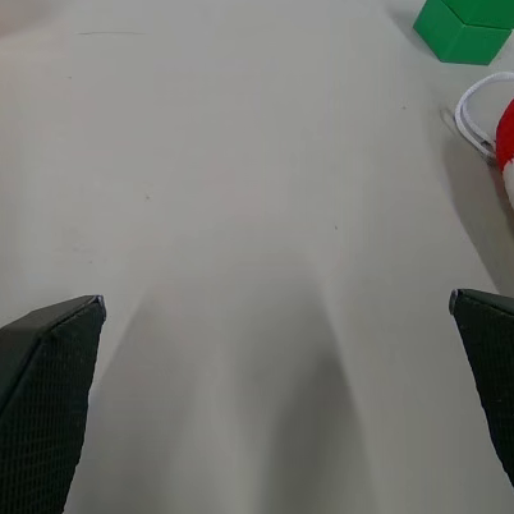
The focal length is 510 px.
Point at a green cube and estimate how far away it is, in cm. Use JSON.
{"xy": [455, 41], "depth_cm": 22.7}
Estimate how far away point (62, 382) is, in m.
0.08
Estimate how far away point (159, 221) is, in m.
0.14
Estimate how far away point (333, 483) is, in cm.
11.2
